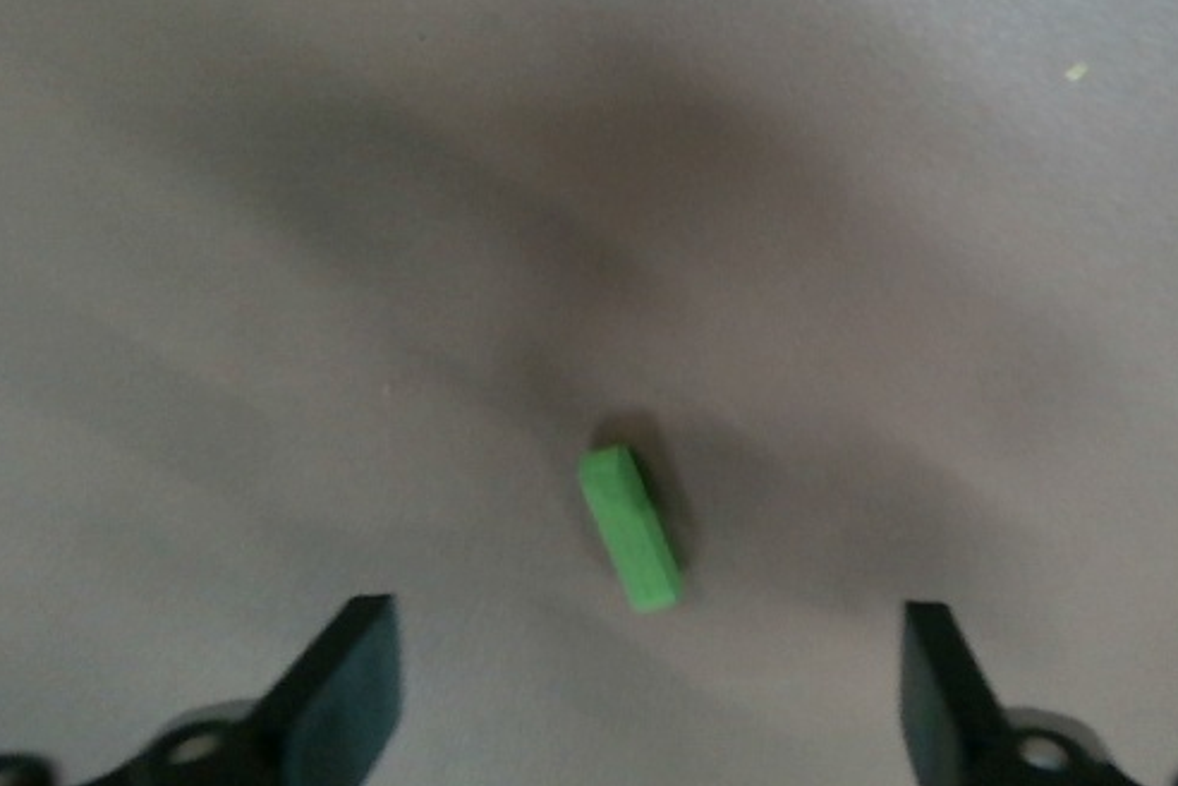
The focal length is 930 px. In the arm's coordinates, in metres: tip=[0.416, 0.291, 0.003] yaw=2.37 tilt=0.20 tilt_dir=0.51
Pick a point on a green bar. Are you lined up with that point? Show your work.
Green bar: pixel (630, 528)
Going straight down, the gripper lands at: (662, 601)
Gap right in the picture ≈ -0.005 m
Gap up in the picture ≈ 0.015 m
Picture right, in the arm's axes = (cos(yaw), sin(yaw)) = (cos(2.37), sin(2.37)) = (-0.717, 0.697)
Picture up, in the arm's axes = (-sin(yaw), cos(yaw)) = (-0.697, -0.717)
Move = gap right × picture right + gap up × picture up = -0.005 × (-0.717, 0.697) + 0.015 × (-0.697, -0.717) = (-0.007, -0.014) m
Goal = tip + move = (0.416, 0.291) + (-0.007, -0.014) = (0.409, 0.277) m
Length of the move = √((-0.007)² + (-0.014)²) = 0.016 m
Lined up (within 0.02 m)? 0.016 < 0.02, so yes
